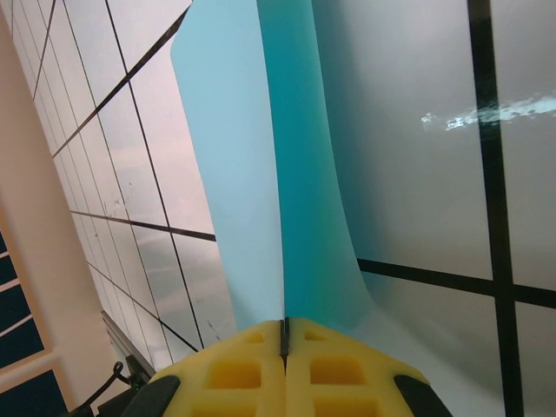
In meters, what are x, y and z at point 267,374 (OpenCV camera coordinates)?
(-0.002, 0.031, 0.064)

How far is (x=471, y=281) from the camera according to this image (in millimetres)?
80

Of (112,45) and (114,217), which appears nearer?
(112,45)

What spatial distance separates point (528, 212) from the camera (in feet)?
0.220

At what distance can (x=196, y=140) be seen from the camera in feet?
0.540

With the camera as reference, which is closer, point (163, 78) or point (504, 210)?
point (504, 210)

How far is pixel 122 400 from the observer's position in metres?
0.438

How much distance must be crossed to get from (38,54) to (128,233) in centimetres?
28.4

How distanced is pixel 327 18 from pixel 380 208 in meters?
0.052

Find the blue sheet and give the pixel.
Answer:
[253, 174]

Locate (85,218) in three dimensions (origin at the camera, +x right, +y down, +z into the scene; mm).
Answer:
(-288, 9, 512)

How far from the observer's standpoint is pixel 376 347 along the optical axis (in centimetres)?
11.1

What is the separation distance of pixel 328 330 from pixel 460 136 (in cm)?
5.2

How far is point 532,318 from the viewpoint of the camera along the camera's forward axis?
2.83 inches

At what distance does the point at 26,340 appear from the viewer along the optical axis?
24.81 inches

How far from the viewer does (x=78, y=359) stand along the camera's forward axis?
26.94 inches

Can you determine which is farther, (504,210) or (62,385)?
(62,385)

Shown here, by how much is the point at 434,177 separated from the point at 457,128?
12mm
